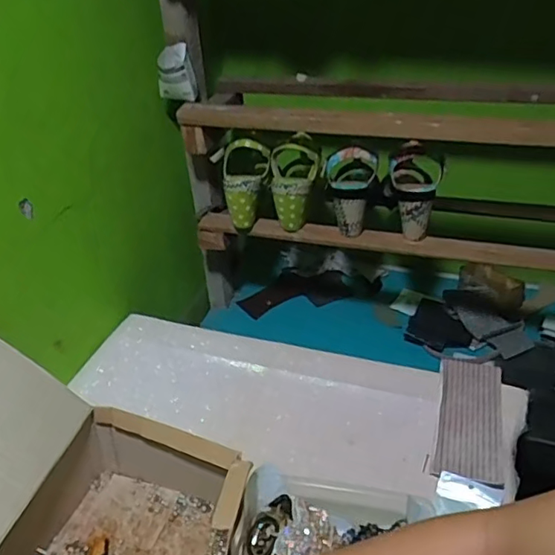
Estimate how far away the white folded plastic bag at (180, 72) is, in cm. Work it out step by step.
Opposite edges: (178, 42), (185, 101)
Real span: about 9.4 cm
Span in the image = sqrt((185 - 178)^2 + (101 - 42)^2) = 59 px
Focal length: about 550 px
Distance from the camera = focal length * real span / span in the image = 550 * 9.4 / 59 = 87.6 cm
